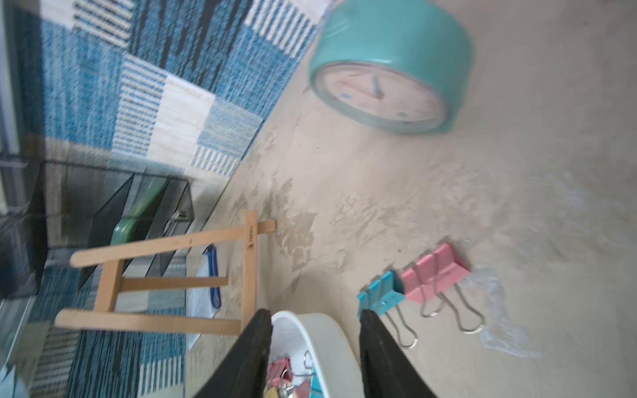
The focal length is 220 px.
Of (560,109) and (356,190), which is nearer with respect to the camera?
(560,109)

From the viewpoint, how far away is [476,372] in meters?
0.17

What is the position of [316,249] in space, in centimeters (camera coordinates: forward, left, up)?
(31.7, -0.3, -6.9)

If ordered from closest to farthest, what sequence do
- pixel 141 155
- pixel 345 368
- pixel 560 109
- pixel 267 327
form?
pixel 267 327, pixel 560 109, pixel 345 368, pixel 141 155

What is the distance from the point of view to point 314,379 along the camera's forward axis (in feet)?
0.84

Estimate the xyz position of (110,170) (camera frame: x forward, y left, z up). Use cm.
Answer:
(51.8, 47.3, 5.7)

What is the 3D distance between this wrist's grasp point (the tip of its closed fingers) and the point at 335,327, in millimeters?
176

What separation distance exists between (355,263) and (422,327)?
8.7 centimetres

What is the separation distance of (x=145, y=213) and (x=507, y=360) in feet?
2.07

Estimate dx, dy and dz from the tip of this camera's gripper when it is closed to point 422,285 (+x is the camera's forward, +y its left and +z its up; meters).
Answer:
(0.097, -0.092, -0.020)

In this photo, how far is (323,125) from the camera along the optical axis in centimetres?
34.8

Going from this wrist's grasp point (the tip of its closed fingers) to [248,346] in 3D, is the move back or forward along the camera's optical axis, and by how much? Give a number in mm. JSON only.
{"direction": "back", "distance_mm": 22}

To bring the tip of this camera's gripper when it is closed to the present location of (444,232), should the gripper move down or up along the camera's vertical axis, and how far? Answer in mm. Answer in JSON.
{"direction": "up", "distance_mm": 21}

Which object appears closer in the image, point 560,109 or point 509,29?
point 560,109

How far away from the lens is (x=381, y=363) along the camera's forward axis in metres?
0.07

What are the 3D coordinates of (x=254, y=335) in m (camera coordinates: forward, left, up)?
(0.078, 0.021, -0.045)

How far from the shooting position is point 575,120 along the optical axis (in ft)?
0.49

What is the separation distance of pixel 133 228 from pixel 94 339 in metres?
0.42

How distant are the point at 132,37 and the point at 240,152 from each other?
0.28 metres

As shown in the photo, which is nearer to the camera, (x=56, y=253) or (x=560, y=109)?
(x=560, y=109)

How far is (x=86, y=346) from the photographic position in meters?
0.61

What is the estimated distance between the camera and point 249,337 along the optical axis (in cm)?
7.7

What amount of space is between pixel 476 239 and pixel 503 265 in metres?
0.02

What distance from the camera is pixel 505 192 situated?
17.1 cm

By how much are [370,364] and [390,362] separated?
0.02 meters

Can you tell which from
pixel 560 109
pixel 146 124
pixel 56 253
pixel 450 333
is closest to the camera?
pixel 560 109

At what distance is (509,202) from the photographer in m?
0.17
